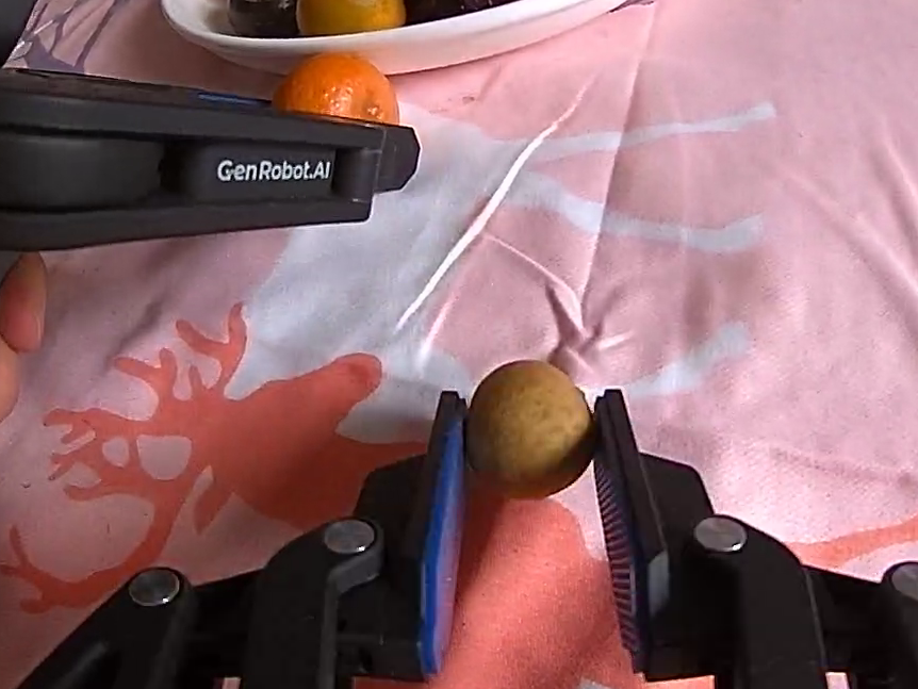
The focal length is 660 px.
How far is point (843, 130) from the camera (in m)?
0.189
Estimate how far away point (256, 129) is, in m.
0.094
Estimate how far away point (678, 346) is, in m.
0.148
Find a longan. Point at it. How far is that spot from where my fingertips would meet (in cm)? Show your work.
Where the fingertips would meet: at (541, 428), depth ≈ 12.9 cm
Longan: at (529, 425), depth ≈ 10.9 cm
Ahead = object depth - fingertip depth = 10.9 - 12.9 = -2.0 cm
Right of the fingertips ≈ -0.2 cm
Down from the fingertips ≈ -0.6 cm
Total distance = sqrt(ahead^2 + right^2 + down^2) = sqrt((-2.0)^2 + (-0.2)^2 + (-0.6)^2) = 2.1 cm
